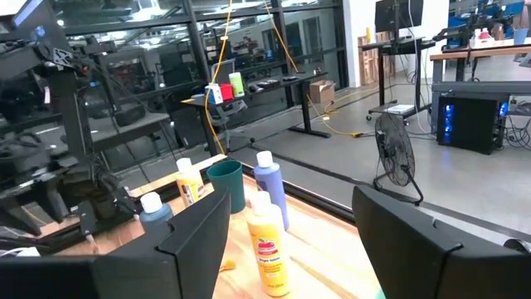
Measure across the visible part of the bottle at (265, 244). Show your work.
Actual span ≈ 4.0 cm
Edges: (253, 247), (281, 241)
Span in pixels = sqrt((281 - 253)^2 + (247 - 241)^2) = 29 px
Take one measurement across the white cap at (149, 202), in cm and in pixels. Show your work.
Actual span ≈ 2.9 cm
Edges: (142, 205), (160, 199)
Span in pixels = sqrt((160 - 142)^2 + (205 - 199)^2) = 19 px
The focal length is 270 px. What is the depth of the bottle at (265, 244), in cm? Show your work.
Depth = focal length * actual span / span in pixels = 270 * 4.0 / 29 = 37.2 cm
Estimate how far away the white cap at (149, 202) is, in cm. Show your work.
Depth = focal length * actual span / span in pixels = 270 * 2.9 / 19 = 41.2 cm
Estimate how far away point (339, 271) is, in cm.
42.8
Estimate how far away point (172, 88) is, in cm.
380.7
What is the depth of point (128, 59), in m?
3.54
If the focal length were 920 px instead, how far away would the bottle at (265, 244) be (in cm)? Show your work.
Depth = focal length * actual span / span in pixels = 920 * 4.0 / 29 = 126.9 cm
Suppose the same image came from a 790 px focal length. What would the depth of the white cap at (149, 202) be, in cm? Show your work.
Depth = focal length * actual span / span in pixels = 790 * 2.9 / 19 = 120.6 cm
